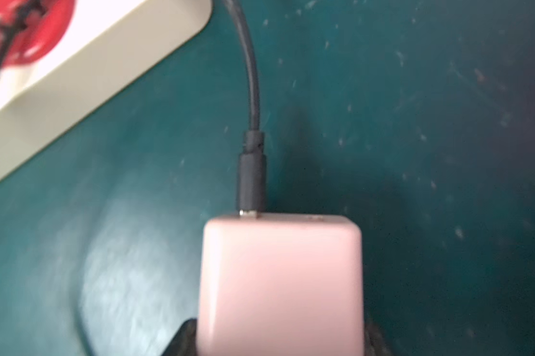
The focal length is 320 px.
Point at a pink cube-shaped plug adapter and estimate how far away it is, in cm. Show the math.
Location: (282, 295)
Edges: (198, 318), (363, 324)
Span in the image = √((363 − 198)² + (324 − 318)²) = 165 px
Actual span ≈ 4.0 cm
Depth = focal length × actual span / span in the image = 320 × 4.0 / 165 = 7.8 cm
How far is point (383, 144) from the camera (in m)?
0.114
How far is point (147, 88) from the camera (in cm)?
12.2
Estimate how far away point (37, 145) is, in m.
0.117
